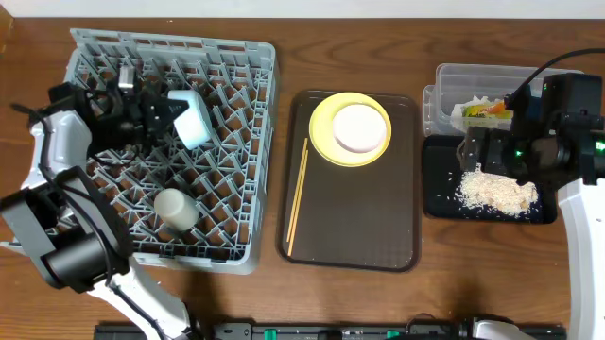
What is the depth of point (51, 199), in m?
0.51
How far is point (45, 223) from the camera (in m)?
0.52
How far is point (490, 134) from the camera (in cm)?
62.2
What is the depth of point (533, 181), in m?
0.63
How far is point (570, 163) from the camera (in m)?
0.45
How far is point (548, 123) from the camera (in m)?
0.54
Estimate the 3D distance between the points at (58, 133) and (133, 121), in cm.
14.2
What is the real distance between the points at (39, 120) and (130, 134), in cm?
14.4
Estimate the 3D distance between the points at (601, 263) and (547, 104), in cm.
21.2
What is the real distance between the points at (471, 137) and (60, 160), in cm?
55.8
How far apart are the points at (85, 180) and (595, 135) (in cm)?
56.1
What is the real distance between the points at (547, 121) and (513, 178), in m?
0.13
